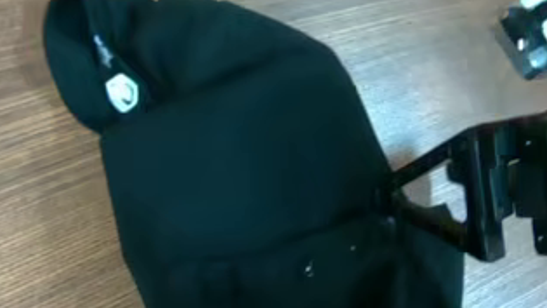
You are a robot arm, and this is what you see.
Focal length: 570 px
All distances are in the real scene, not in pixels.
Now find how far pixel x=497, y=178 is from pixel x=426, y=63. Looks like 16.9 centimetres.
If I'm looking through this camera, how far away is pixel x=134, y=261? 26.3 centimetres from the camera.
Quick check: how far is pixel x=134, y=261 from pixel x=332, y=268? Around 9.7 centimetres, point to point.
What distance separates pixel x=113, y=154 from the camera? Pixel x=113, y=154 sits about 26.4 centimetres away.
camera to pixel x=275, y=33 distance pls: Close to 29.6 centimetres.
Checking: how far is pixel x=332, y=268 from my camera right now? It's about 28.1 centimetres away.
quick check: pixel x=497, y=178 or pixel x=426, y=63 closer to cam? Pixel x=497, y=178 is closer to the camera.
